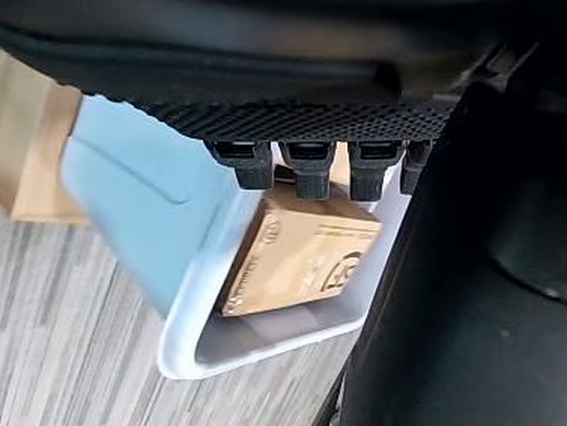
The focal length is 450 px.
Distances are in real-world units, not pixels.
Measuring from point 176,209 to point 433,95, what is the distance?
37.4cm

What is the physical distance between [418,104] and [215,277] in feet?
1.084

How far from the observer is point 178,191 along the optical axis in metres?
0.422

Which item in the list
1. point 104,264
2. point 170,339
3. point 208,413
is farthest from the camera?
point 208,413

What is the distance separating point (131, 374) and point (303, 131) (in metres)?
1.150

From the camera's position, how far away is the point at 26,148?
55.7 centimetres

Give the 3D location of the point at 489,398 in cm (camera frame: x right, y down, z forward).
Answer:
(2.6, 2.4, 5.4)

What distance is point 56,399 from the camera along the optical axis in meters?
0.985

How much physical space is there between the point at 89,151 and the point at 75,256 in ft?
1.273

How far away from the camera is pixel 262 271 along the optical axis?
503mm

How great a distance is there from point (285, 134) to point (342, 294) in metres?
0.616

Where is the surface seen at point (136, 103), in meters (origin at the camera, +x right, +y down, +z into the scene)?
(-0.023, -0.017, 0.077)

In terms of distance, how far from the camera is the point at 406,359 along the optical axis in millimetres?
59

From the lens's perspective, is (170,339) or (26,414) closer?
(170,339)

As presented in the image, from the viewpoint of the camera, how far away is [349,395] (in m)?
0.074

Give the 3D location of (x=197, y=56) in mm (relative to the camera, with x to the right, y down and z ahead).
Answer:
(-10, -19, 59)

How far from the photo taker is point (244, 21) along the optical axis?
53 millimetres

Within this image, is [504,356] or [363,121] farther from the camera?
[363,121]

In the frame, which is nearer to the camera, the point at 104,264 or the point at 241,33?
the point at 241,33

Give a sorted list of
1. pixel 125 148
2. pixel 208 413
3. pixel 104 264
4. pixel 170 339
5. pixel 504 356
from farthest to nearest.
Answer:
pixel 208 413 > pixel 104 264 > pixel 125 148 > pixel 170 339 > pixel 504 356

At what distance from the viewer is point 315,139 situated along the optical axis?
9.1 cm

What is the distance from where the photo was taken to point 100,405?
108.5cm

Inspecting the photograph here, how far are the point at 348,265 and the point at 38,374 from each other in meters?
0.655
